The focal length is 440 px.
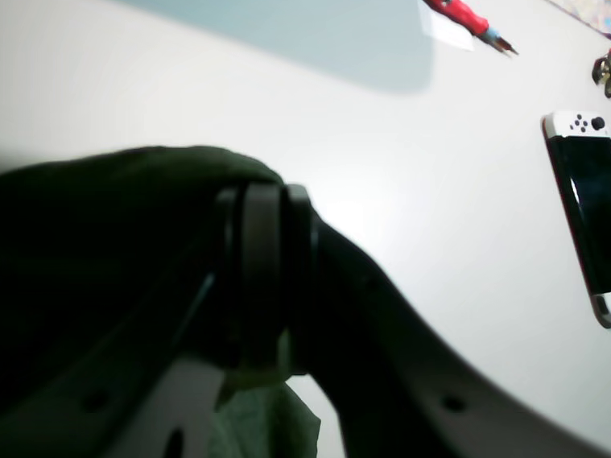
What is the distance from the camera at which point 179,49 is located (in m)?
0.284

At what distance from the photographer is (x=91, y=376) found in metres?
0.059

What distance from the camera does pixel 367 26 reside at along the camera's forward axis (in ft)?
1.289

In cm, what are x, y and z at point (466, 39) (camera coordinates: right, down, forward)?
(16.5, -19.5, 47.2)

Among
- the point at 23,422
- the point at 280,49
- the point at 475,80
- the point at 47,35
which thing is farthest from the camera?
the point at 475,80

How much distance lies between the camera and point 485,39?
488mm

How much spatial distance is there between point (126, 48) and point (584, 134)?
50.0 centimetres

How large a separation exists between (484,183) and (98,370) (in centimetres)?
41.9

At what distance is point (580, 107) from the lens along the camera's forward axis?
57.1cm

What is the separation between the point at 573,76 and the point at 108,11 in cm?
56.4

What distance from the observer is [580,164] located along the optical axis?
50.5 centimetres

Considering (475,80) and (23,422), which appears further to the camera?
(475,80)

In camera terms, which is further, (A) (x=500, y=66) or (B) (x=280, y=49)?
(A) (x=500, y=66)

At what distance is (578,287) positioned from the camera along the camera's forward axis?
0.466 meters

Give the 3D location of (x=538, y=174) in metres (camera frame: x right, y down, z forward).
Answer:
(0.243, -0.057, 0.481)

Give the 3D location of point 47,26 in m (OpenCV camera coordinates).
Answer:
(-0.146, -0.114, 0.242)

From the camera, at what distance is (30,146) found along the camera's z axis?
0.727 ft

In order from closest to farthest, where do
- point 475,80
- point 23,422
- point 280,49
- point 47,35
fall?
point 23,422 → point 47,35 → point 280,49 → point 475,80

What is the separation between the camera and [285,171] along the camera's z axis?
30.4 cm

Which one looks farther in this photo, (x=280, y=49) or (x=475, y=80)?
(x=475, y=80)

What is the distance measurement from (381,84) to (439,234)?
135 millimetres

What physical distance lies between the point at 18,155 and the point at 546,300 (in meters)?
0.443

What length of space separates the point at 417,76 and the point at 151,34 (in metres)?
0.241
